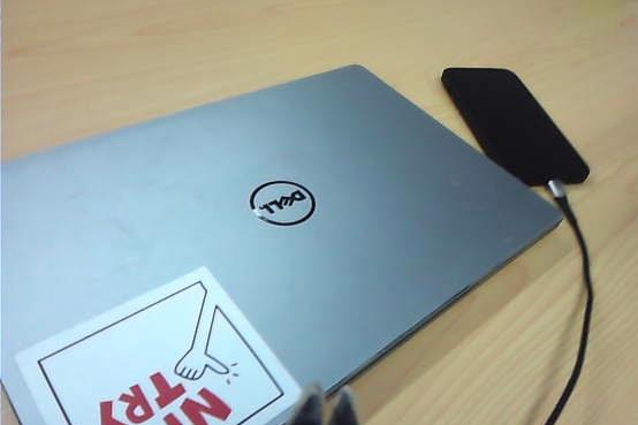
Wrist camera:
(1) Planning a pinch grasp on the Dell logo @ x=280, y=202: how wide is it?
Solution: 0.039 m.
(2) farther from camera: the black phone or the Dell logo @ x=280, y=202?
Solution: The black phone.
